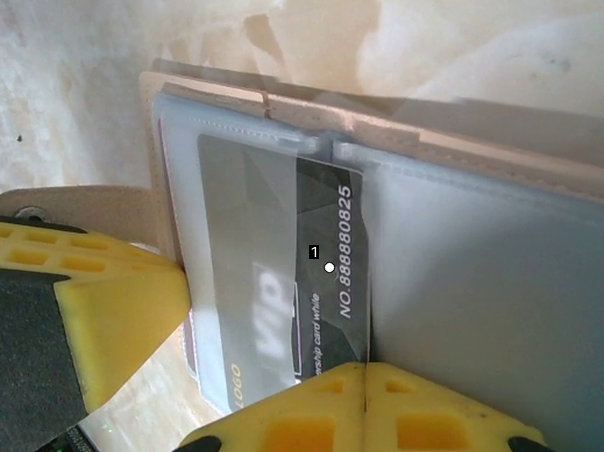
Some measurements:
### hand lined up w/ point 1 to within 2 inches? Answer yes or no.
Yes.

